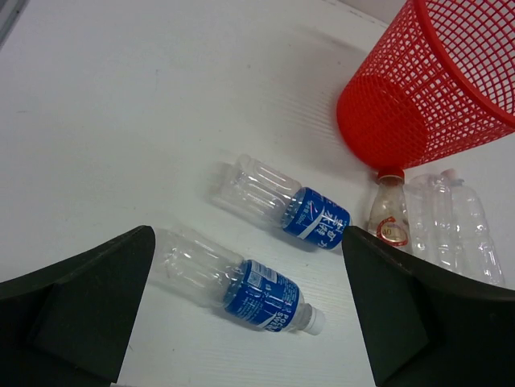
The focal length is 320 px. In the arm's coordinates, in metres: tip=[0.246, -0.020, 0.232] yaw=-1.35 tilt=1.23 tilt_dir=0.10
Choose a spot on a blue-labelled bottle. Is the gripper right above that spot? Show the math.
Blue-labelled bottle: at (256, 191)
Going straight down, the gripper lands at: (188, 275)
Error right in the image ~ 0.082 m
Error up in the image ~ 0.113 m
Image right, in the arm's axes = (cos(yaw), sin(yaw)) = (cos(-1.35), sin(-1.35)) = (0.219, -0.976)
Image up, in the arm's axes = (-sin(yaw), cos(yaw)) = (0.976, 0.219)
Move = error right * image right + error up * image up = 0.082 * (0.219, -0.976) + 0.113 * (0.976, 0.219) = (0.128, -0.055) m
New position = tip + move = (0.246, -0.020) + (0.128, -0.055) = (0.374, -0.075) m
Distance to move = sqrt(0.128**2 + (-0.055)**2) = 0.139 m
Lined up (within 0.02 m)? 0.139 >= 0.02, so no
